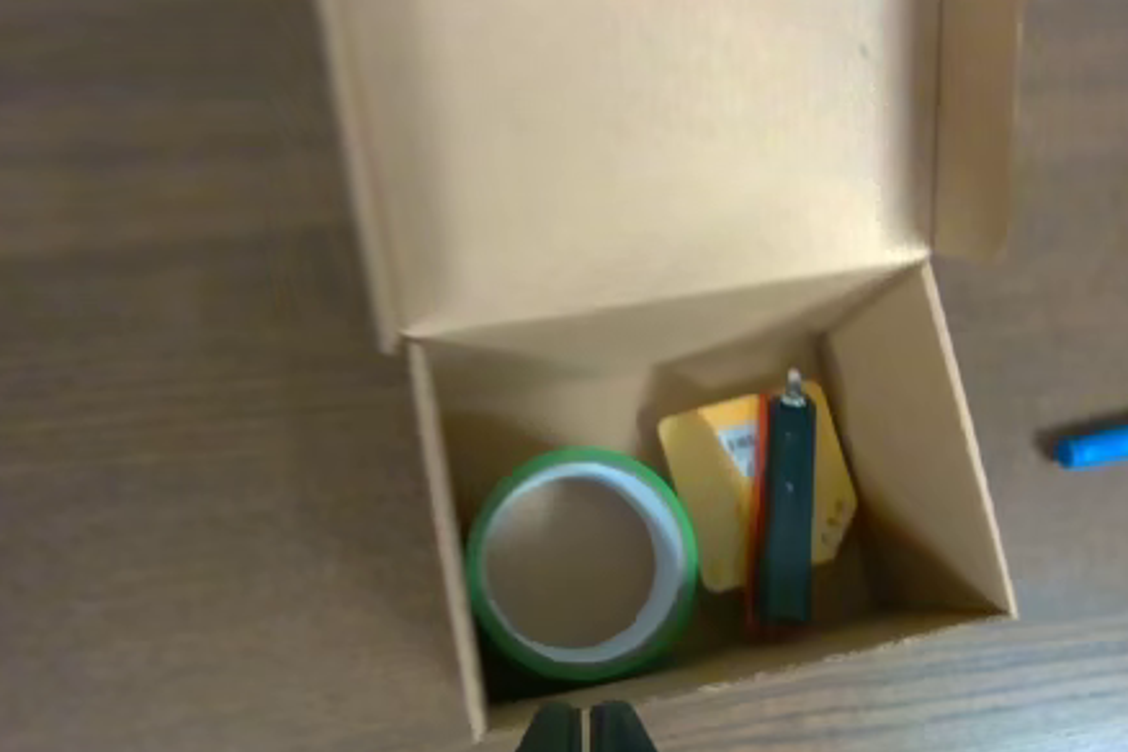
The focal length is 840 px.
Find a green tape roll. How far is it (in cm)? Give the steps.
Position in the image: (609, 660)
Edge pixels: (582, 449), (582, 681)
Size in the image = 681 - 449 = 232 px
Real size ≈ 9.0 cm
Depth = focal length × real size / size in the image = 840 × 9.0 / 232 = 32.6 cm
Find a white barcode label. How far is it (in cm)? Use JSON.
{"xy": [740, 433], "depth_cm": 37.2}
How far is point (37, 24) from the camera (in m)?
0.385
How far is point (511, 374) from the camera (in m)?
0.350
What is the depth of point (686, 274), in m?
0.287
